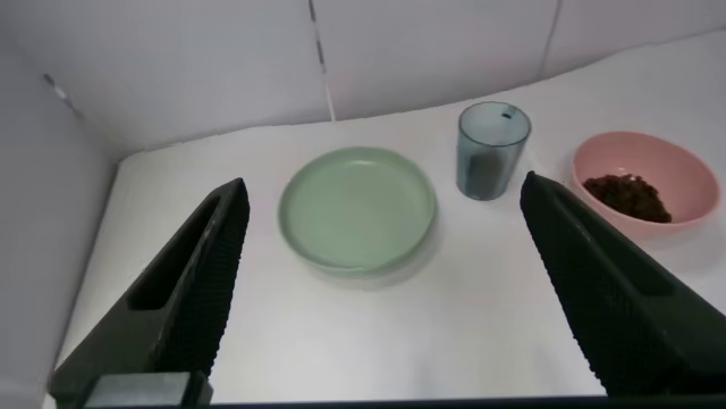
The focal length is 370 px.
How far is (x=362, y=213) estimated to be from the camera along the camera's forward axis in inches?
19.85

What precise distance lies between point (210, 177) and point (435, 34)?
0.44m

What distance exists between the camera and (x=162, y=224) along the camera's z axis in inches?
21.52

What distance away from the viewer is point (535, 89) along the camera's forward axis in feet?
2.07

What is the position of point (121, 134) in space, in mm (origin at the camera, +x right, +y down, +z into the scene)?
(-413, -121, 641)

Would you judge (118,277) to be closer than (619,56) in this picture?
Yes

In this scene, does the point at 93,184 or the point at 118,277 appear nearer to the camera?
the point at 118,277

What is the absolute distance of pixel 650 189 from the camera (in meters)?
0.44

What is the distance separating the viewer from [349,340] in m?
0.40

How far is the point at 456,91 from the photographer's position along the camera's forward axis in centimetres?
68.4

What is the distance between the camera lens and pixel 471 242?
1.515 ft

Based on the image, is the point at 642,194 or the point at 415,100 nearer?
the point at 642,194

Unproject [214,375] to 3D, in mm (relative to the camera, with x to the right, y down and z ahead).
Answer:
(-153, 187, 396)

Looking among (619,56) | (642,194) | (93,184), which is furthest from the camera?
(619,56)

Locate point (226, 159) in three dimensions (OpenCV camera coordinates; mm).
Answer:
(-220, -74, 621)

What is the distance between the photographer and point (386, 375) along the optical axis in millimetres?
375

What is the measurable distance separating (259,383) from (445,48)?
568 millimetres

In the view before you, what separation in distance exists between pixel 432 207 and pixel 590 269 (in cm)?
39.2

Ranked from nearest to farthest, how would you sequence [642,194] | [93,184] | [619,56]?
[642,194]
[93,184]
[619,56]

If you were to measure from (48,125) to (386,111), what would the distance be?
1.733ft

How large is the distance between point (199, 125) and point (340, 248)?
373 millimetres

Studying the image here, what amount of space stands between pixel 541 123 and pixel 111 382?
63.7cm

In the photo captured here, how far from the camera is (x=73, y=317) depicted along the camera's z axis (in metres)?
0.47
